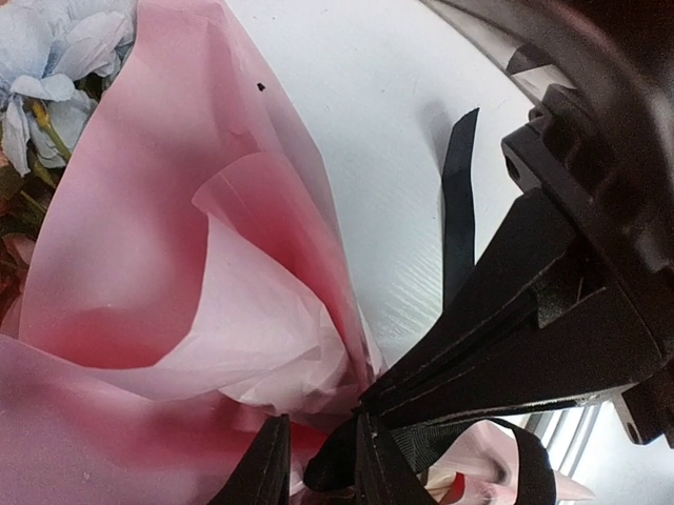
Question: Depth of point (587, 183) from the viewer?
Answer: around 0.068 metres

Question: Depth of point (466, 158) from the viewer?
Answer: around 0.217 metres

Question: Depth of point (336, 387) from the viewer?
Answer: around 0.110 metres

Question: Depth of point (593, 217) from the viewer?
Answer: around 0.064 metres

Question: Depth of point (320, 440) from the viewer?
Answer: around 0.106 metres

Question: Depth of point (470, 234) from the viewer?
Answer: around 0.217 metres

